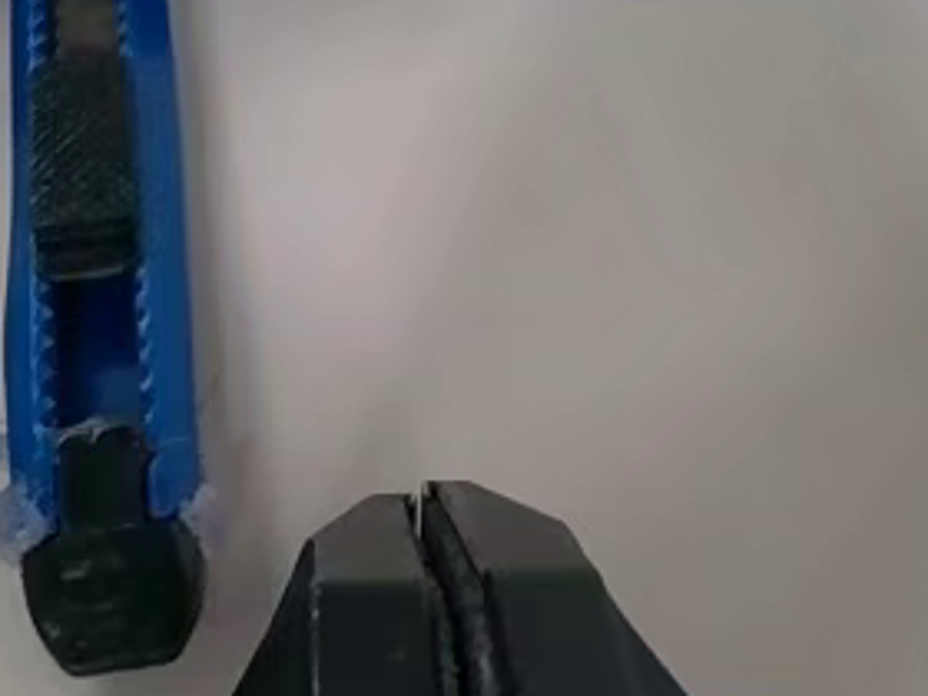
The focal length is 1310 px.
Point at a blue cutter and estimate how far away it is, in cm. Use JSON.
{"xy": [94, 326], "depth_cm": 10.9}
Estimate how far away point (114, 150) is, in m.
0.12
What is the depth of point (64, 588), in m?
0.10
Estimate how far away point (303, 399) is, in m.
0.12
